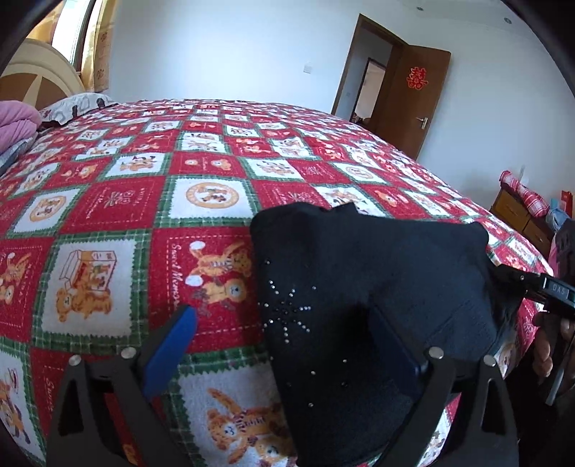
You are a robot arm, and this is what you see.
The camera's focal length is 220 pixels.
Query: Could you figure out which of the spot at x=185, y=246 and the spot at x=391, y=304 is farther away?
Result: the spot at x=185, y=246
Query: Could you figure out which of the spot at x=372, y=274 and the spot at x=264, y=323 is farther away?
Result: the spot at x=372, y=274
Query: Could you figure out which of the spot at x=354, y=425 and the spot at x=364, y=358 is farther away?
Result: the spot at x=364, y=358
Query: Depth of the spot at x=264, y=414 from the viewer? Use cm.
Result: around 8.5 centimeters
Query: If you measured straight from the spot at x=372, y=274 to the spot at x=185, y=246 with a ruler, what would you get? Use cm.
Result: around 12.5 centimeters
